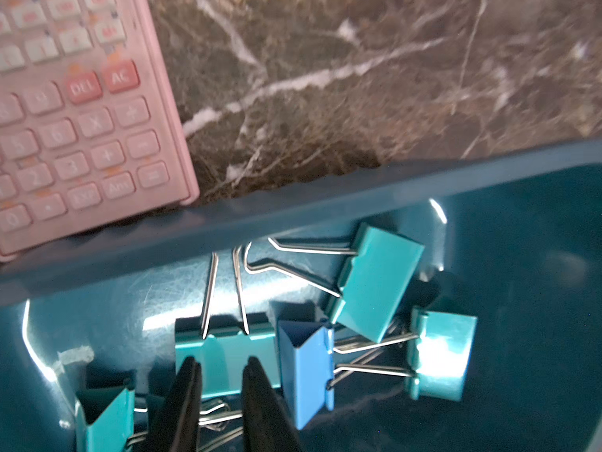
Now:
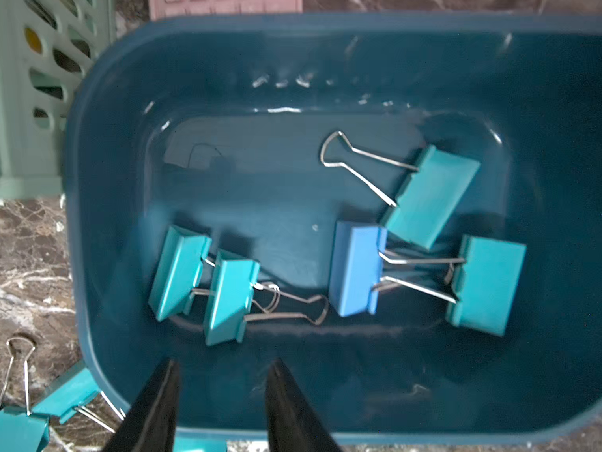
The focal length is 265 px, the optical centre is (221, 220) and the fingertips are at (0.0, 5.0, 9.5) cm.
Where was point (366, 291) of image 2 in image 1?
[322, 390]
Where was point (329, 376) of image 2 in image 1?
out of view
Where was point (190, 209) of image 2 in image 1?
[101, 358]
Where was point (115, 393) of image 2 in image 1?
out of view
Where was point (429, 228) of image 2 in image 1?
[380, 319]
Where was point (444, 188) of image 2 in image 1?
[391, 276]
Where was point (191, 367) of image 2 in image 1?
out of view
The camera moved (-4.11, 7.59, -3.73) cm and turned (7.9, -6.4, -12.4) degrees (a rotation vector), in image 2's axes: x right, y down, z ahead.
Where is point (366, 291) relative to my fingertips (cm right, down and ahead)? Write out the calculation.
Match in image 1: (322, 390)
Lens distortion: small
Without the rotation = (322, 390) rotated by (-7.9, 6.4, 12.4) degrees = (321, 482)
Shift in y = 482 - 291 = 191 px
Pixels from centre = 482 - 220 = 262 px
Depth = (focal length × move down - pixels from centre × move ahead) / shift = (265 × 7.59 - 262 × (-3.73)) / 191 = (2011.35 - (-977.26)) / 191 = 2988.61 / 191 = 15.6 cm
Right of the camera ≈ 8.5 cm
Down from the camera ≈ 3.9 cm
From the fingertips = (right, down, depth) - fingertips = (8.5, 3.9, 15.6) - (0.0, 5.0, 9.5) = (8.5, -1.1, 6.1) cm
Between the fingers? no
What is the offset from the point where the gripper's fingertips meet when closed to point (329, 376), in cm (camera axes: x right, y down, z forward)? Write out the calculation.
Match in image 1: out of view, so can't triangulate
Estimated depth ≈ 15.3 cm
Right of the camera ≈ 6.3 cm
Down from the camera ≈ 8.5 cm
From the fingertips = (right, down, depth) - fingertips = (6.3, 8.5, 15.3) - (0.0, 5.0, 9.5) = (6.3, 3.5, 5.8) cm
Between the fingers? no
